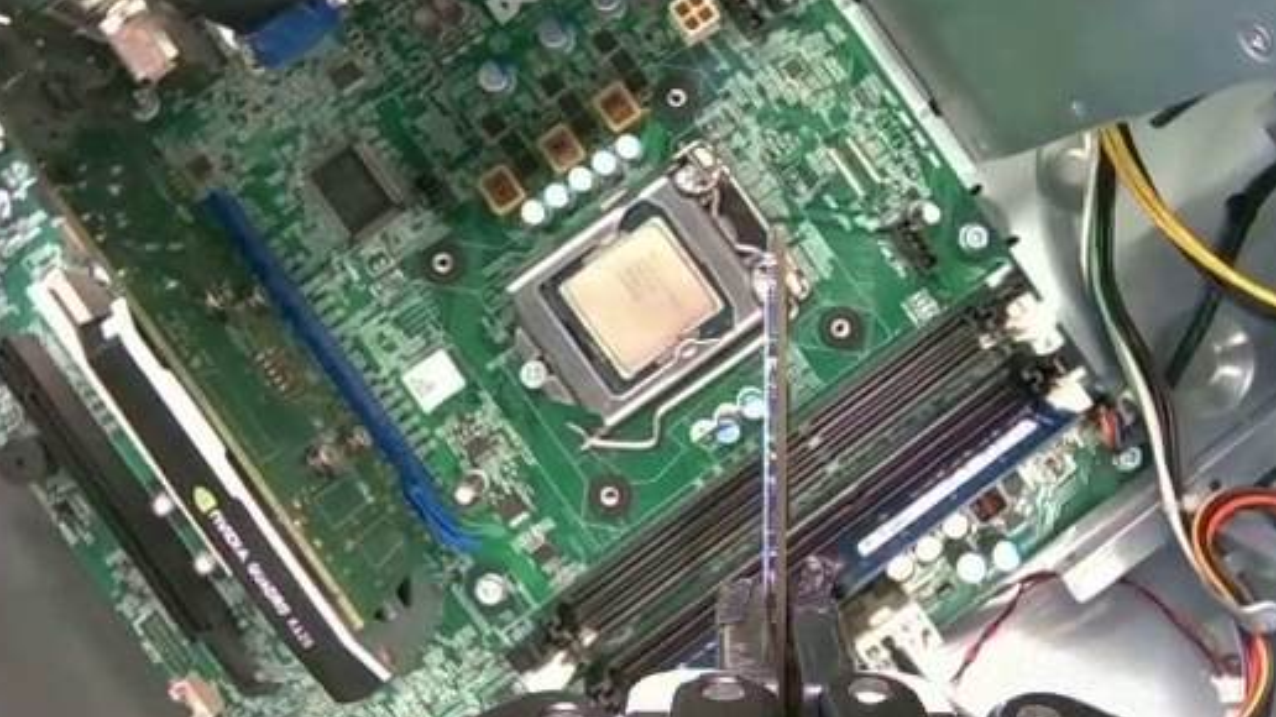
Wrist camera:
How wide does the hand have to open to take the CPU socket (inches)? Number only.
1.8
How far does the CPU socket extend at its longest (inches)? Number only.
2.7
